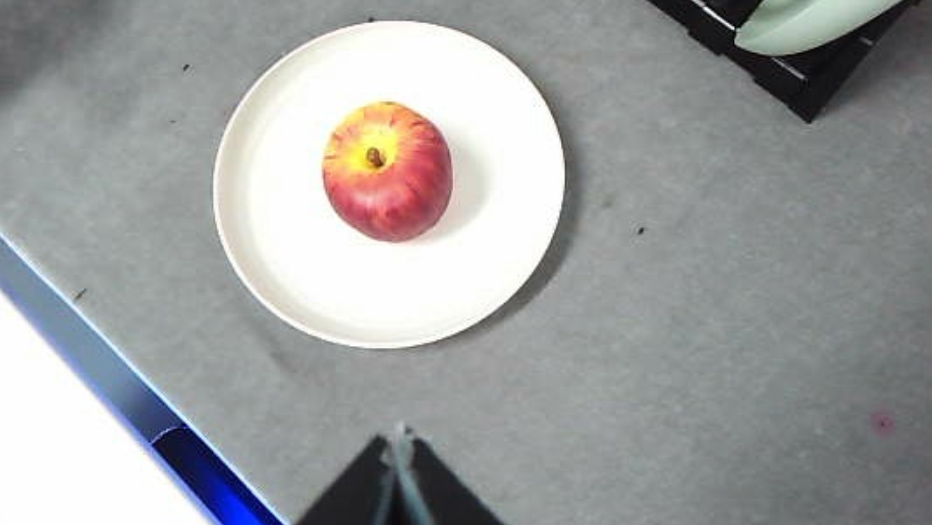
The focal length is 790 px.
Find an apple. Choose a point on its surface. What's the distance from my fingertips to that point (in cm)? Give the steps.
Where the fingertips would meet: pixel (404, 452), depth ≈ 13.4 cm
Apple: pixel (385, 161), depth ≈ 40.9 cm
Ahead = object depth − fingertip depth = 40.9 − 13.4 = 27.5 cm
Right of the fingertips ≈ -1.0 cm
Down from the fingertips ≈ -9.8 cm
Straight-line distance = √(ahead² + right² + down²) = √(27.5² + (-1.0)² + (-9.8)²) = 29.2 cm
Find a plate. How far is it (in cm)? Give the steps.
Pixel: (343, 286)
Edges: (214, 184), (563, 184)
Size in pixels = 563 − 214 = 349 px
Real size ≈ 20.1 cm
Distance = focal length × real size ÷ size in pixels = 790 × 20.1 ÷ 349 = 45.5 cm
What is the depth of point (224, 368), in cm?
44.7
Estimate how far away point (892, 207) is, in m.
0.442
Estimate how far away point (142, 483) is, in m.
0.431
